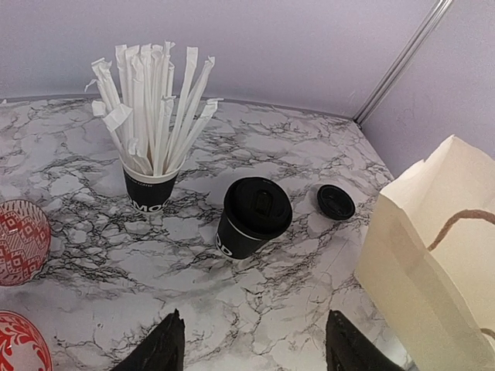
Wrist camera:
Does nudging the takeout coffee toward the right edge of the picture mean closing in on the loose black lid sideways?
Yes.

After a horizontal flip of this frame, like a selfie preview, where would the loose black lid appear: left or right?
Left.

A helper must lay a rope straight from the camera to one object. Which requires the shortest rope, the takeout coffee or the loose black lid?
The takeout coffee.

